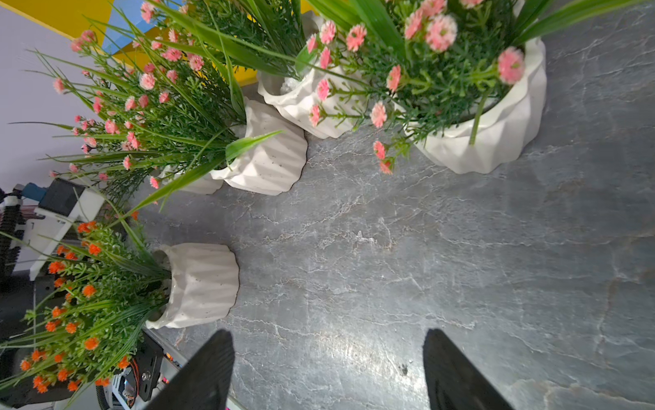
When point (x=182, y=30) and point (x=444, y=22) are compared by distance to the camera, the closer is point (x=444, y=22).
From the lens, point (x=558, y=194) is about 0.186 metres away.
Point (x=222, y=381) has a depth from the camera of 0.090 metres.
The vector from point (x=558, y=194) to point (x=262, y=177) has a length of 0.242 metres.
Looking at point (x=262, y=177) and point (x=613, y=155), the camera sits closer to point (x=613, y=155).
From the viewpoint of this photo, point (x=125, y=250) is 0.263 metres away.
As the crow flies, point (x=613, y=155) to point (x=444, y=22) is 0.165 metres.
